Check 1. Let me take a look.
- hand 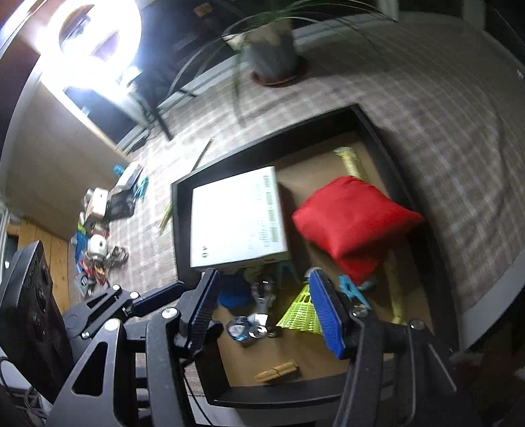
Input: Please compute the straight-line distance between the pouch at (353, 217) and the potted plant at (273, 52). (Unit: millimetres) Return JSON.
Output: {"answer_mm": 333}
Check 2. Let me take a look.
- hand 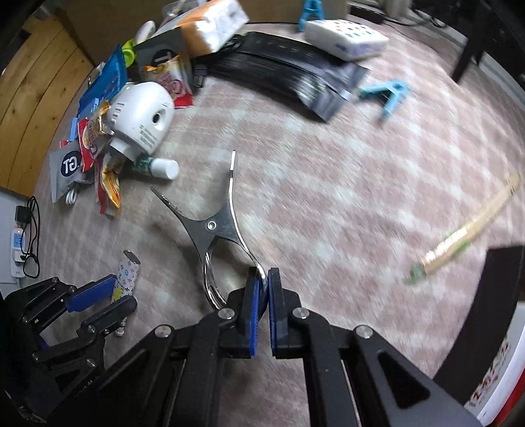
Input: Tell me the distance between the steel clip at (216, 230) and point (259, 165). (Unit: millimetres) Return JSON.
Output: {"answer_mm": 65}
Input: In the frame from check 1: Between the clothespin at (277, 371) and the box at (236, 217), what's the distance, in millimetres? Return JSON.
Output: {"answer_mm": 207}
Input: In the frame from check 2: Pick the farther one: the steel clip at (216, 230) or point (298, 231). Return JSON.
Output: {"answer": "point (298, 231)"}
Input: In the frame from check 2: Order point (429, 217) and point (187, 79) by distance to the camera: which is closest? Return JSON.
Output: {"answer": "point (429, 217)"}
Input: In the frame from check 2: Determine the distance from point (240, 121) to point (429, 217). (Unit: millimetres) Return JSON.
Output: {"answer_mm": 174}
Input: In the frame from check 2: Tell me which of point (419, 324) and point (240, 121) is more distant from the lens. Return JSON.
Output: {"answer": "point (240, 121)"}
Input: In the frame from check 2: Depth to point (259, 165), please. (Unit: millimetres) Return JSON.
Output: {"answer_mm": 155}
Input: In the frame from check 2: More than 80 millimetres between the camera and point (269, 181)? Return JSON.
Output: {"answer": true}
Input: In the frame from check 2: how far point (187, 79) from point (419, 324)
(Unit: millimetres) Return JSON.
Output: {"answer_mm": 299}
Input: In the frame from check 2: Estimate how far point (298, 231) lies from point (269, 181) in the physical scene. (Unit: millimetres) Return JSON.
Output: {"answer_mm": 41}
